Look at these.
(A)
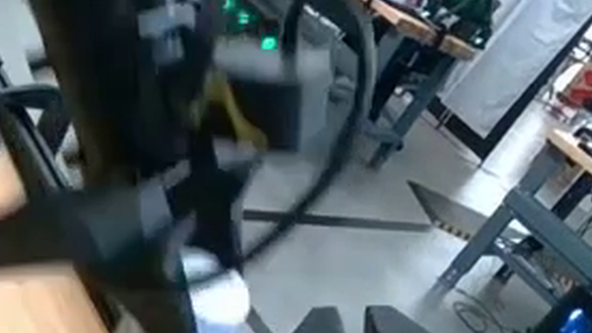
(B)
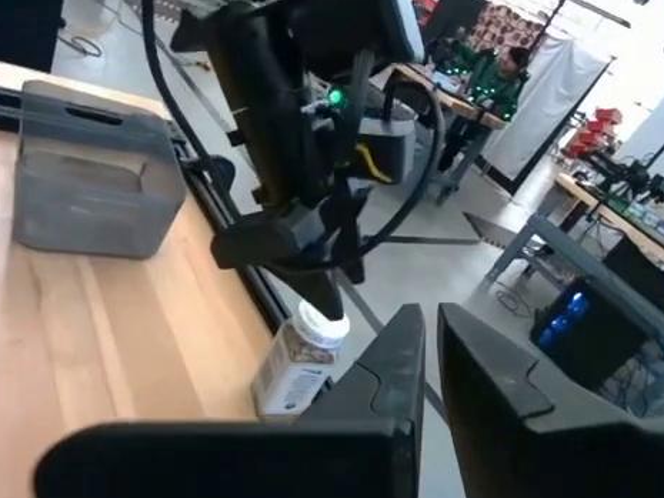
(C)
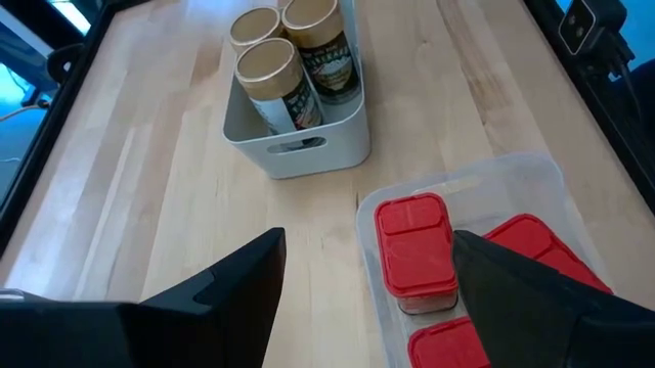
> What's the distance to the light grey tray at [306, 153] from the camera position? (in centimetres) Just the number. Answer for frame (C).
32
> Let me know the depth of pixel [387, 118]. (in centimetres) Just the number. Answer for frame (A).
421
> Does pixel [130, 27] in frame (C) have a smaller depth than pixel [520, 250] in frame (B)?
Yes
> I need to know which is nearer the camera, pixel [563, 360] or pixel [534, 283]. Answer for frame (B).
pixel [563, 360]
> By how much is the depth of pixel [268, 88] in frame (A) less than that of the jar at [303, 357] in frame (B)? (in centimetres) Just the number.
9
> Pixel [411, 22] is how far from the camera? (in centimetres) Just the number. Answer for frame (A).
333
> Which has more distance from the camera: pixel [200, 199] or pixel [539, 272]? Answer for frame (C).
pixel [200, 199]
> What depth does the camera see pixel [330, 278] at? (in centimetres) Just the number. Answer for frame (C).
31
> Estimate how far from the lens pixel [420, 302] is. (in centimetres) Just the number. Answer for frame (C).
22
